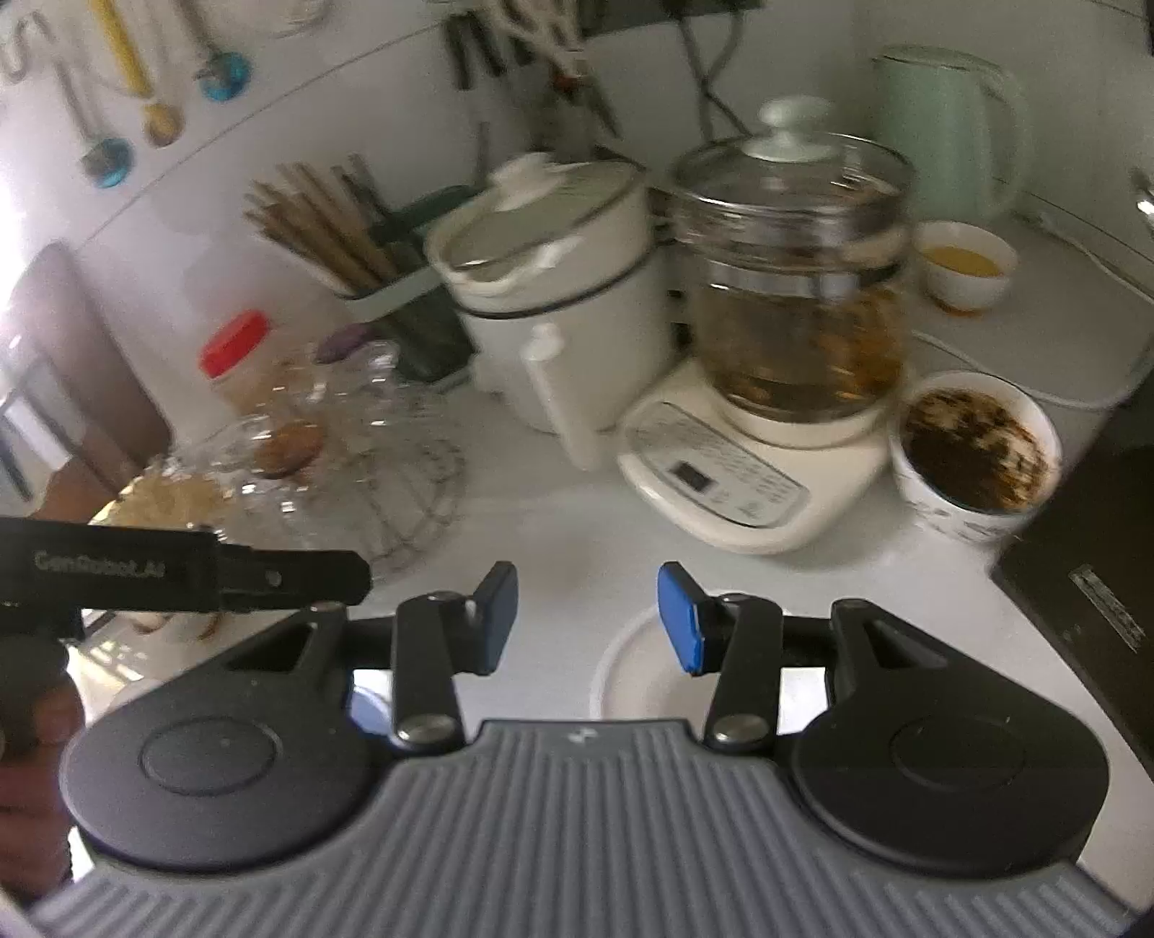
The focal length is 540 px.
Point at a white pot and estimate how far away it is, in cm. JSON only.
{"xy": [562, 320], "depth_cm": 35.8}
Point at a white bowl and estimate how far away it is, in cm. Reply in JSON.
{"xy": [971, 525], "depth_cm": 24.6}
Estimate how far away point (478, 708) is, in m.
0.31
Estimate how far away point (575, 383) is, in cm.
34.5
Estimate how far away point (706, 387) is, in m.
0.40
